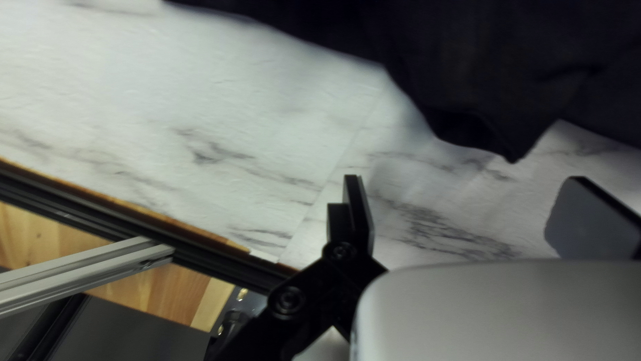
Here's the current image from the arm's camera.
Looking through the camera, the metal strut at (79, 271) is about two hundred twenty-nine millimetres away.
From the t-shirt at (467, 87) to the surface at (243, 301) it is two hundred sixty-four millimetres.
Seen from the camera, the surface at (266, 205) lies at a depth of two hundred forty-four millimetres.
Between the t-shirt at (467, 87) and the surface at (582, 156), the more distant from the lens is the surface at (582, 156).
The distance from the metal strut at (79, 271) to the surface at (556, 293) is two hundred fifty-seven millimetres.
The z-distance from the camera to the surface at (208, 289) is three hundred thirty-three millimetres.
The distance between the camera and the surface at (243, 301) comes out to three hundred twenty-eight millimetres.
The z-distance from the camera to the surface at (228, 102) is one hundred ninety-seven millimetres.
